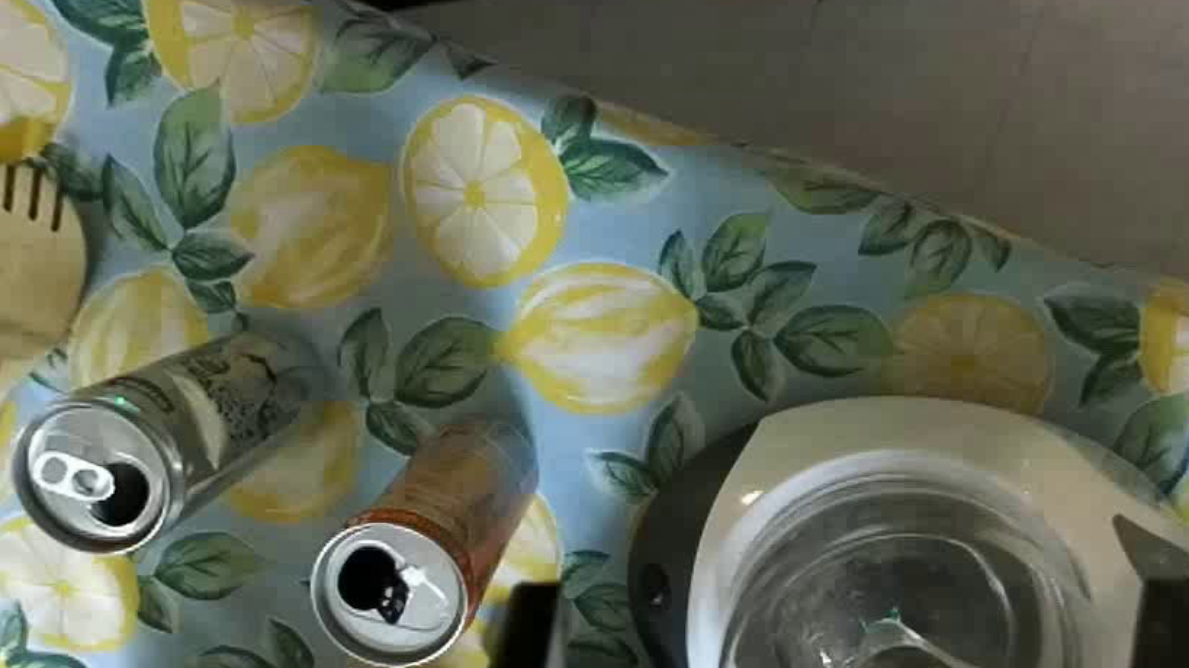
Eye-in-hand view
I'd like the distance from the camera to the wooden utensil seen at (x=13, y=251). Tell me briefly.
48.1 cm, roughly.
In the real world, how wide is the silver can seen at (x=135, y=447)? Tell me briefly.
Approximately 5.2 cm.
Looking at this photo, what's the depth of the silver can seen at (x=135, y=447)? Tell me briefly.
About 35.5 cm from the camera.
